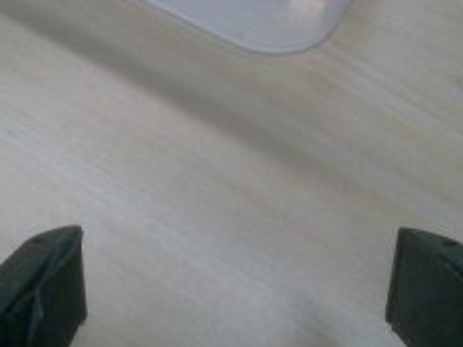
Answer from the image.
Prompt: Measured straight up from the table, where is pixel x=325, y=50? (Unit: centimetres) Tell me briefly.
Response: Measured up from the table, pixel x=325, y=50 is at 0.0 cm.

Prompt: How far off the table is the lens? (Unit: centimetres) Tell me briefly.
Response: The lens's height over the table is 12.3 cm.

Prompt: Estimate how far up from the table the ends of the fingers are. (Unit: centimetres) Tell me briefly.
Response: The fingertips are 1.7 cm off the table.

